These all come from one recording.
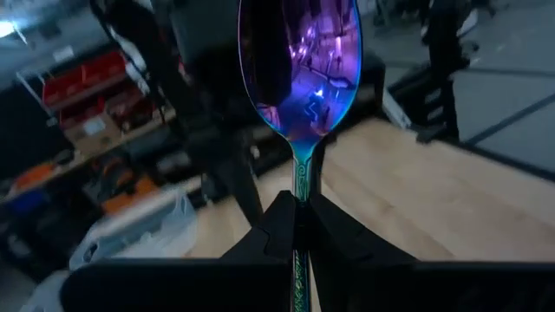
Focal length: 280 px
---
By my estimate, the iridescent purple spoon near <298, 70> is 10.1 cm from the camera.
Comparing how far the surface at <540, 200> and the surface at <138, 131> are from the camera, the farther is the surface at <138, 131>.
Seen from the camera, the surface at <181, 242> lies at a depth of 53.2 cm.
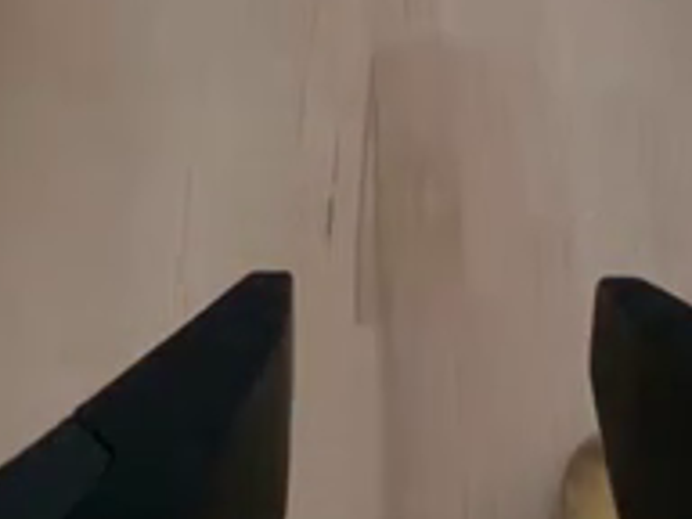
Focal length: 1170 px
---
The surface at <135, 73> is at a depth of 28.1 cm.
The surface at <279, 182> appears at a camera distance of 26.8 cm.
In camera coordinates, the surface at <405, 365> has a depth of 24.8 cm.
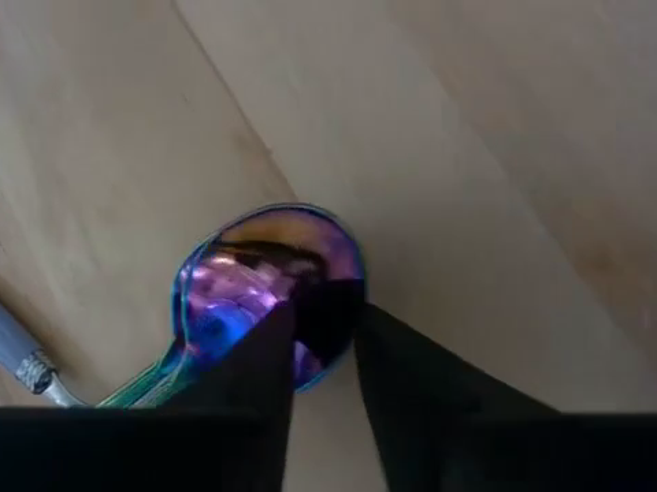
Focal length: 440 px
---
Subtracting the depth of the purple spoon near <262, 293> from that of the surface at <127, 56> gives 3.7 cm.
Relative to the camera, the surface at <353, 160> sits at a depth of 12.0 cm.
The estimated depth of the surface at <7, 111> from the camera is 15.3 cm.
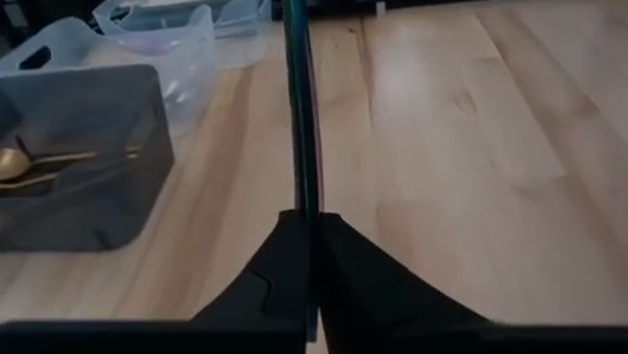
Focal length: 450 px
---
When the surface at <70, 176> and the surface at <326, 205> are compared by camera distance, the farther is the surface at <326, 205>.
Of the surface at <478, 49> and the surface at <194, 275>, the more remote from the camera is the surface at <478, 49>.
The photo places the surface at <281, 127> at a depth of 41.9 cm.
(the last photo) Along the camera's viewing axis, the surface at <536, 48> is 48.4 cm out.
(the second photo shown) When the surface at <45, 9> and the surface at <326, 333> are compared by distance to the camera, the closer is the surface at <326, 333>.
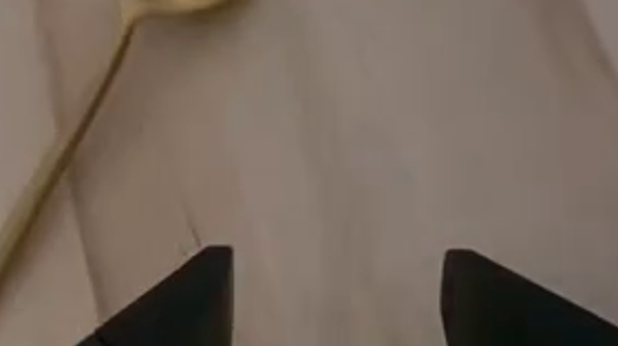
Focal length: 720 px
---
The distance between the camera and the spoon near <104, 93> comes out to 19.6 cm.
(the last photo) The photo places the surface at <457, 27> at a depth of 17.7 cm.
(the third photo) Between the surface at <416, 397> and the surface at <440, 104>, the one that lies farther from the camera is the surface at <440, 104>.
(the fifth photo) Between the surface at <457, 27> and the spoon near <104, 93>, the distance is 9.6 cm.
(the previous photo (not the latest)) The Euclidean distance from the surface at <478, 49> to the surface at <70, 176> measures 42.2 cm.
